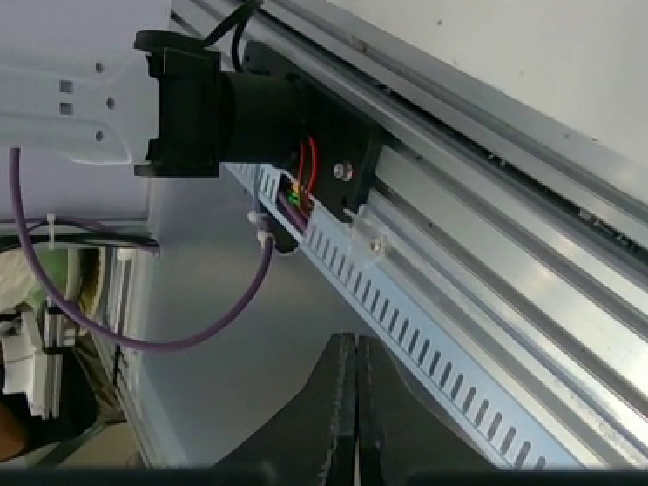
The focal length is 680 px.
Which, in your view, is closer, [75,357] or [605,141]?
[605,141]

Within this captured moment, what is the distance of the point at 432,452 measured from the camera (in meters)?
0.08

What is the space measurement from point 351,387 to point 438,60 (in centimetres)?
31.1

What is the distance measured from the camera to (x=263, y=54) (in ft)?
1.78

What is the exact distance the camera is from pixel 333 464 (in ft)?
0.26

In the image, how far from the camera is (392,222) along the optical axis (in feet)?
1.38

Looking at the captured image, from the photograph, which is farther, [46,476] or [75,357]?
[75,357]

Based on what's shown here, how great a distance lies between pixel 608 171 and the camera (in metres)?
0.29

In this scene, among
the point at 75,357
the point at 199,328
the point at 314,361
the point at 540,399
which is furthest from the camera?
the point at 75,357

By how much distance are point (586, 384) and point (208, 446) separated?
1.581ft

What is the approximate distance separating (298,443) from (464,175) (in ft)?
0.98

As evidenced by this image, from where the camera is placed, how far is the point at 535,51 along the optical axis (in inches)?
12.67

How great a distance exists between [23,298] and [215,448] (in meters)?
0.47

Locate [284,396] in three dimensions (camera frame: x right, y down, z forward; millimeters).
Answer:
(-31, 124, 549)

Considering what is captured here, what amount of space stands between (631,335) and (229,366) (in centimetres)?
43.1

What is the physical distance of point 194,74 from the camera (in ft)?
1.36

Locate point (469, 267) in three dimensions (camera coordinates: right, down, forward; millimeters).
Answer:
(79, 13, 367)

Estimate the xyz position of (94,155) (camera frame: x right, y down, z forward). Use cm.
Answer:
(-12.1, -4.6, 37.0)

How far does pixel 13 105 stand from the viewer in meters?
0.32

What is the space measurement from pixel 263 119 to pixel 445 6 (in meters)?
0.14

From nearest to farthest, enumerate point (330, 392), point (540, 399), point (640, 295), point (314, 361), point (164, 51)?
1. point (330, 392)
2. point (640, 295)
3. point (540, 399)
4. point (164, 51)
5. point (314, 361)

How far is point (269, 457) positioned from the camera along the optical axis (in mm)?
82

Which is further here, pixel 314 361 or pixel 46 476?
pixel 314 361
